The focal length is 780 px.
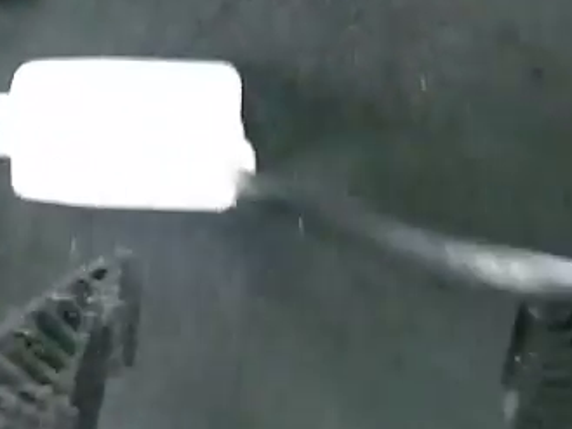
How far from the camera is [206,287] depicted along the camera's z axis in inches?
7.80

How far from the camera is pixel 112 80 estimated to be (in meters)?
0.16

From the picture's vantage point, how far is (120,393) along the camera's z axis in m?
0.20

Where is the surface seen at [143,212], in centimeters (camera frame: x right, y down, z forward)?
(-3.5, 0.0, 19.3)

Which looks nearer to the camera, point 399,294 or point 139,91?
point 139,91

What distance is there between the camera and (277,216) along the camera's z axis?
195 mm

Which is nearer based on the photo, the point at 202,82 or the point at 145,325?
the point at 202,82

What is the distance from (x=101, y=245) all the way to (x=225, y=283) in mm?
32

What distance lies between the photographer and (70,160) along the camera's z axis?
0.16m

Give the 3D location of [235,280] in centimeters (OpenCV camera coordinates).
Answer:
(-1.3, 1.7, 19.8)

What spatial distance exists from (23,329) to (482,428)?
0.465 ft

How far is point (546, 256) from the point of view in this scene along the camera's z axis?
204 mm

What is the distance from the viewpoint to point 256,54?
0.609 ft

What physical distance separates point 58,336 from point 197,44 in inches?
3.71

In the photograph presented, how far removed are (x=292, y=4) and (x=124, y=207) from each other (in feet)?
0.21

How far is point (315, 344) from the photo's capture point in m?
0.20

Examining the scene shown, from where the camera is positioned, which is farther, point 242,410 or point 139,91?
point 242,410

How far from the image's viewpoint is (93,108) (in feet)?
0.52

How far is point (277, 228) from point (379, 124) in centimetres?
3.6

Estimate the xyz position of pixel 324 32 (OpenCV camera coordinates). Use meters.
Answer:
(0.009, -0.043, 0.186)

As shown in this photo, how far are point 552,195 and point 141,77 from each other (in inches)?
4.17
